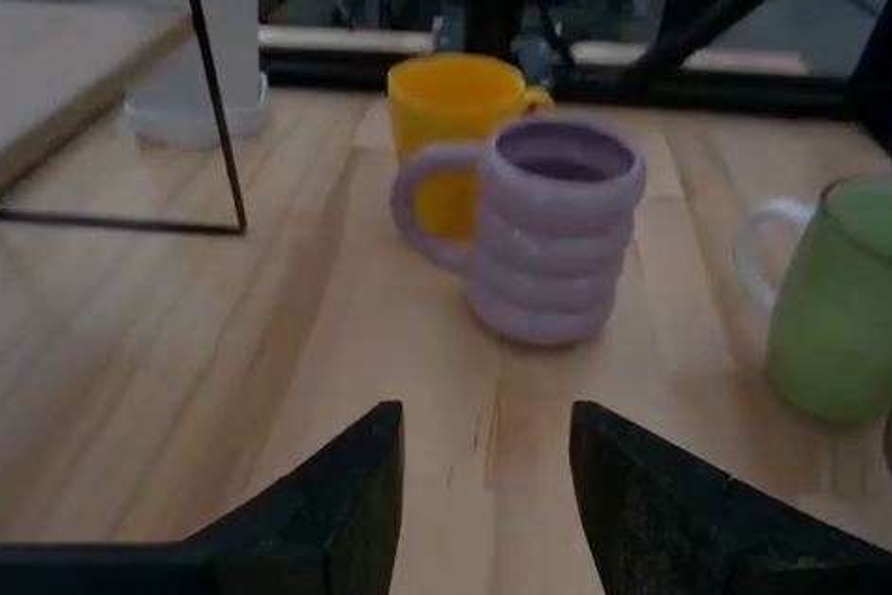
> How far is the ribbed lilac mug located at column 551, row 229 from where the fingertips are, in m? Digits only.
0.199
